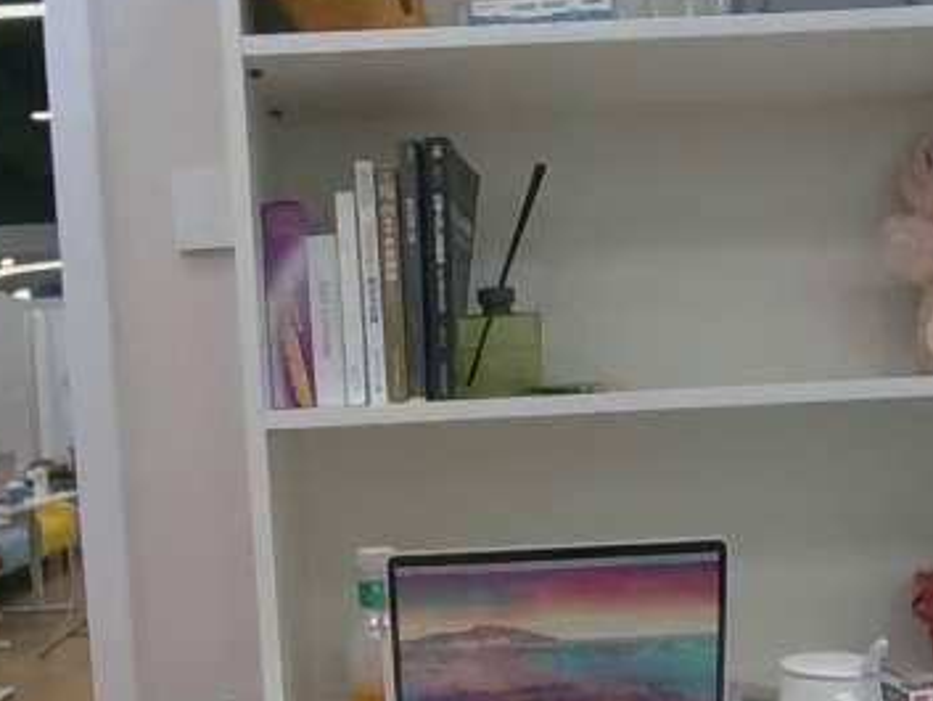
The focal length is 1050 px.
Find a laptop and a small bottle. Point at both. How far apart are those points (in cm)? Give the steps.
Laptop: pixel (559, 675), depth ≈ 94.3 cm
Small bottle: pixel (368, 641), depth ≈ 102.4 cm
Offset in the image plane ≈ 17.8 cm
Depth offset = 102.4 − 94.3 = 8.1 cm
Straight-line distance = √(offset in the image plane² + depth offset²) = √(17.8² + 8.1²) = 19.6 cm
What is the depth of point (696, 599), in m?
0.925
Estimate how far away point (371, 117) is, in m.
1.176
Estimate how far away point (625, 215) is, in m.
1.210
